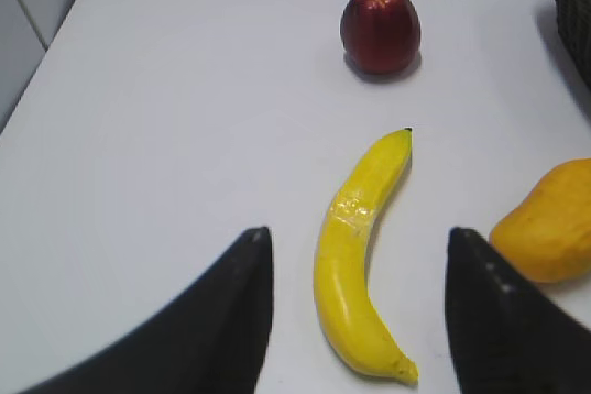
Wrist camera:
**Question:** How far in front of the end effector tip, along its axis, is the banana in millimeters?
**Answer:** 192

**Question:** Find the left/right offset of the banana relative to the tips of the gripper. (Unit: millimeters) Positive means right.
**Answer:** 5

